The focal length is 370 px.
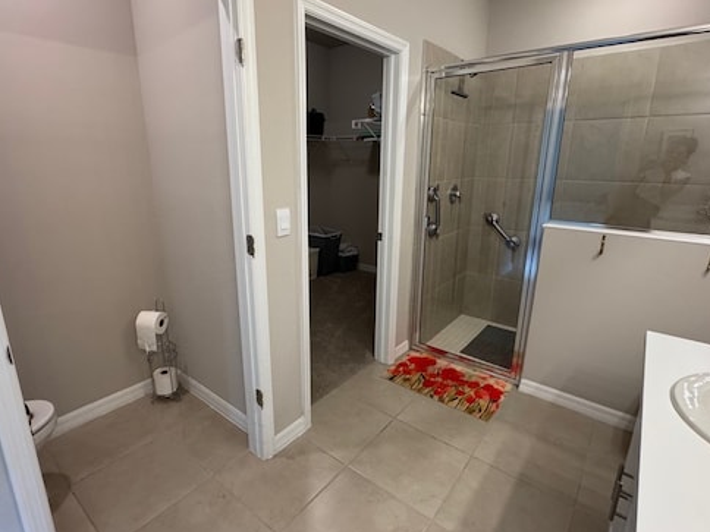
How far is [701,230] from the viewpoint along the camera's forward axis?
76.5 inches

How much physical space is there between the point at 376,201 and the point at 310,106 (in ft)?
4.76

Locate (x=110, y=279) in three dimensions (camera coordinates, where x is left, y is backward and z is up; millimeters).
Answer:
(1360, -1999, -71)

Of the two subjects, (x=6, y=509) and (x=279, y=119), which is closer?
(x=6, y=509)

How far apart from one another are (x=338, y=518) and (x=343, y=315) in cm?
197

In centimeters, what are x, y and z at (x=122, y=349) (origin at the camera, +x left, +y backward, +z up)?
(136, -211, -48)

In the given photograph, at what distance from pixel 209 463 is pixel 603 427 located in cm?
209

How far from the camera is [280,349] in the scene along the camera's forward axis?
1.78 meters

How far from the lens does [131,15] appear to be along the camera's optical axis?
6.00 ft

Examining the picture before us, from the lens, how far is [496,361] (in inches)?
106

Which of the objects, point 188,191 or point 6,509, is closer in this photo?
point 6,509

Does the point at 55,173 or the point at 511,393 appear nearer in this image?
the point at 55,173

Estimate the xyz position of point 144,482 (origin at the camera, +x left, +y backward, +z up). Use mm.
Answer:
(958, -1660, -980)

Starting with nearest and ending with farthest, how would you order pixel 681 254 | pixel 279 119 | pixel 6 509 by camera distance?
1. pixel 6 509
2. pixel 279 119
3. pixel 681 254

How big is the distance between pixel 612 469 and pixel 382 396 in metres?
1.16

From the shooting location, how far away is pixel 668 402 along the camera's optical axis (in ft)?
3.19

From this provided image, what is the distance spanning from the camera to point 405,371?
8.39 ft

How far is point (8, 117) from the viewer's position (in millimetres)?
1541

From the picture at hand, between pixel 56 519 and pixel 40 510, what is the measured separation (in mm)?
588

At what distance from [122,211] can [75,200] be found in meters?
0.22

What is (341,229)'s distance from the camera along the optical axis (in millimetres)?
4931

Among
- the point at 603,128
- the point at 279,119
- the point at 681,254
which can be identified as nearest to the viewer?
the point at 279,119

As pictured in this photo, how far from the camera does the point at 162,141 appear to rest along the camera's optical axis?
1920 mm
